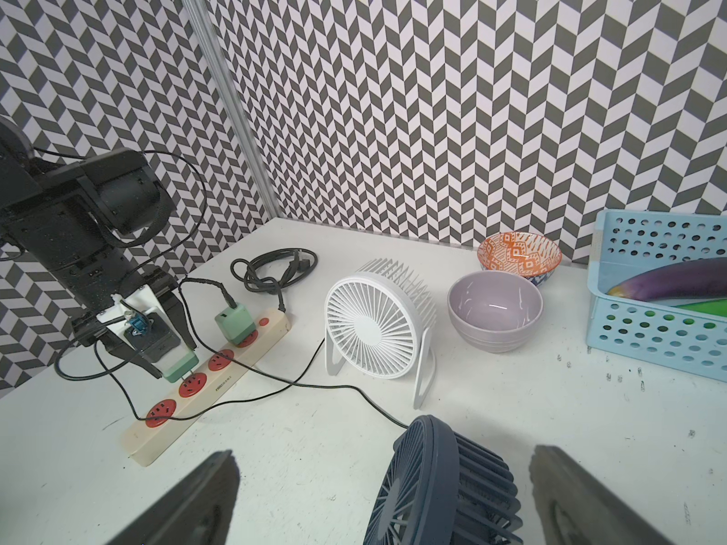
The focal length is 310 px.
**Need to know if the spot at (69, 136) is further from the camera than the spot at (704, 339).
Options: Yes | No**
Yes

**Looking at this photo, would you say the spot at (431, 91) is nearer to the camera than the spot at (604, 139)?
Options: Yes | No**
No

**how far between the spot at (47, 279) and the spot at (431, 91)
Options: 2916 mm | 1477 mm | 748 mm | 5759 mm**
748 mm

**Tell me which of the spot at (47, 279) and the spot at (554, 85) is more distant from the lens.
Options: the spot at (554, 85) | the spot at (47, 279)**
the spot at (47, 279)

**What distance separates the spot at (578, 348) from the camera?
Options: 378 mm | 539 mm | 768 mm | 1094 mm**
378 mm

